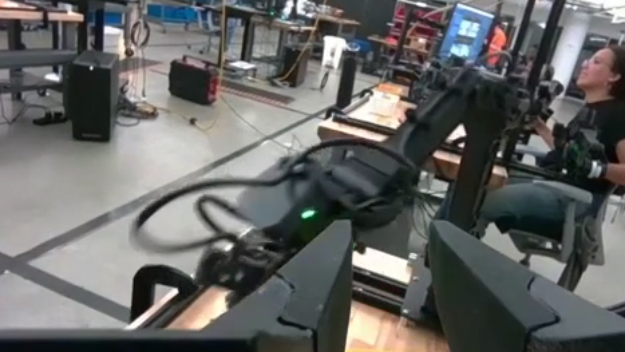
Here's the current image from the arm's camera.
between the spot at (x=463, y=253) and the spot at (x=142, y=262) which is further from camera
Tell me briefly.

The spot at (x=142, y=262) is more distant.

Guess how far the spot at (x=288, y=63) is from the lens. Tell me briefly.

It's about 591 cm away.

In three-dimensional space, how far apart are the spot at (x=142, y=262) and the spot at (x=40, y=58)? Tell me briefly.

Roughly 217 cm.

